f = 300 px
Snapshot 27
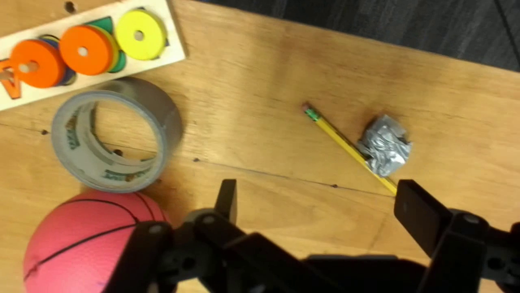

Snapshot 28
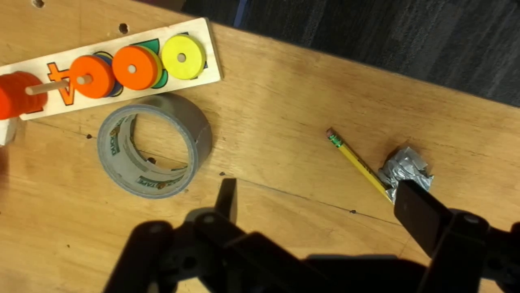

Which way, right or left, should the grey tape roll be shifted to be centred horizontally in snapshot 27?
right
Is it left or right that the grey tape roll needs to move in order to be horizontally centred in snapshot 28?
right
